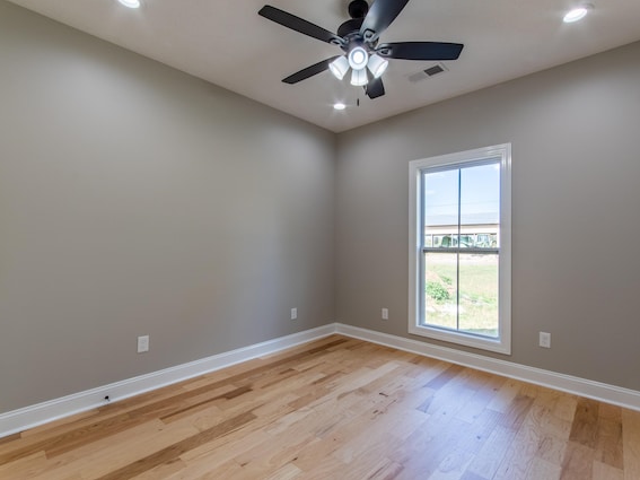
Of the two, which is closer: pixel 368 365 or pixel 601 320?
pixel 601 320

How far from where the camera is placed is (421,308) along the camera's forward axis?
363 centimetres

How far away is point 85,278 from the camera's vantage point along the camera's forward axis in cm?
246

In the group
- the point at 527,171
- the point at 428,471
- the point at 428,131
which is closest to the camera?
the point at 428,471

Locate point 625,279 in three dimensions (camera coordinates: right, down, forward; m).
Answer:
(2.33, 0.30, 2.37)

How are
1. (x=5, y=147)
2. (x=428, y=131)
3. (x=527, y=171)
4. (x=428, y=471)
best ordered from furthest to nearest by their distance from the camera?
(x=428, y=131) → (x=527, y=171) → (x=5, y=147) → (x=428, y=471)

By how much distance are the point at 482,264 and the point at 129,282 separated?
3.18 m

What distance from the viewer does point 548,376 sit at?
106 inches

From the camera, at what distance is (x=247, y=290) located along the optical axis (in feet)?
11.3

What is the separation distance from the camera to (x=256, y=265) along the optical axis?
3.54 meters

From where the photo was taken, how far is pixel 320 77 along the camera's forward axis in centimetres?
298

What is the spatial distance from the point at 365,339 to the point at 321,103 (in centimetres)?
283

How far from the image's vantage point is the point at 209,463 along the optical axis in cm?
185

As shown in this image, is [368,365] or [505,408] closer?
[505,408]

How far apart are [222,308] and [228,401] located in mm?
931

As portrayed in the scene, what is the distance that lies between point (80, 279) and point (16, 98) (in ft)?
4.10

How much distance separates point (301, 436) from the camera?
6.82ft

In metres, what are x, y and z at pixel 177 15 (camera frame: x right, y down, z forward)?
(-0.96, -1.52, 2.24)

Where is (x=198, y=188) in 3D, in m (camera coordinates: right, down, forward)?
(-1.12, -0.48, 3.07)

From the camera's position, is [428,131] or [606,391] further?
[428,131]

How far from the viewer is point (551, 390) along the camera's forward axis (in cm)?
262

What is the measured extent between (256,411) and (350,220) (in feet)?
8.37

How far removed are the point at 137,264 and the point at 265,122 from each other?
1.96 metres
